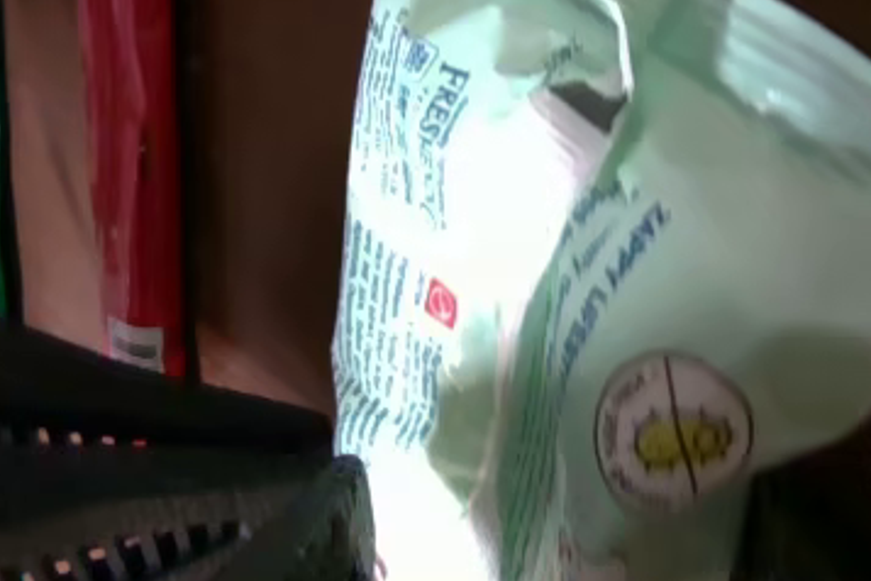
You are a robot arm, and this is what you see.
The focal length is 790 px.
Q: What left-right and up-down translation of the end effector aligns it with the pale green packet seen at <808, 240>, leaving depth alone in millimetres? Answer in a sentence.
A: You'd go 24 millimeters to the right and 41 millimeters up.
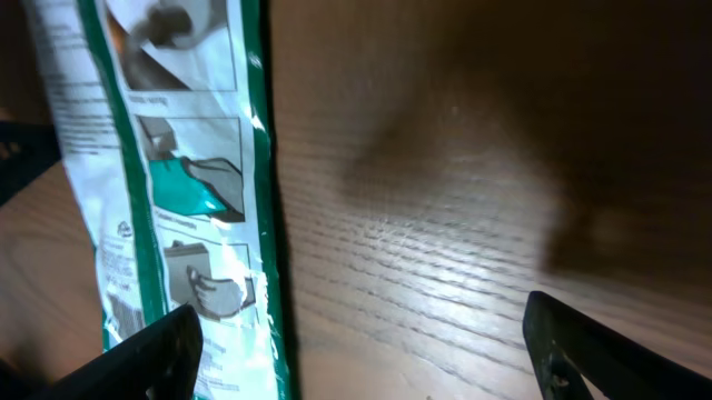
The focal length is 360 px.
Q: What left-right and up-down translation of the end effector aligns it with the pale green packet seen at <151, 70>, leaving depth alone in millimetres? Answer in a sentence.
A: You'd go 82 millimeters to the left and 58 millimeters up.
